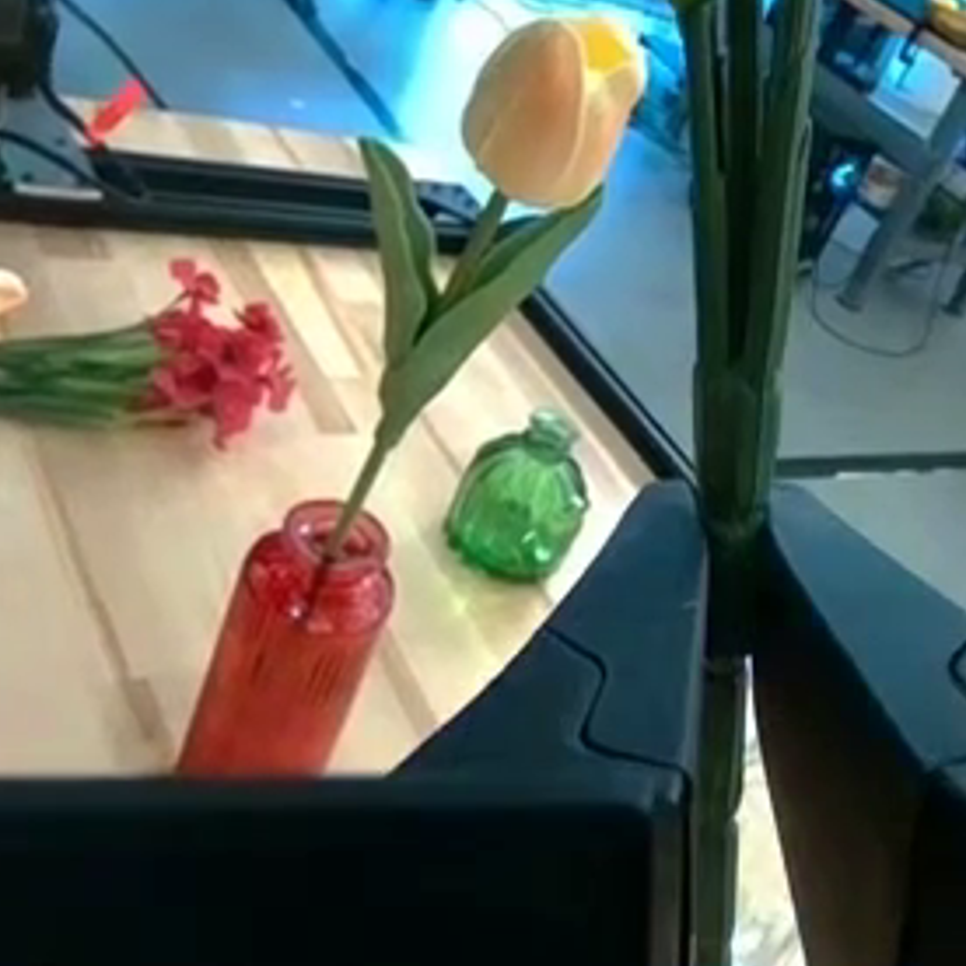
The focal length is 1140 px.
The cream tulip seen at 561,75 and the long leaf seen at 400,222 differ in depth, and the closer of them is the cream tulip.
The cream tulip seen at 561,75 is roughly 1.2 in across.
In camera coordinates, the red vase seen at 306,617 has a depth of 14.3 in.
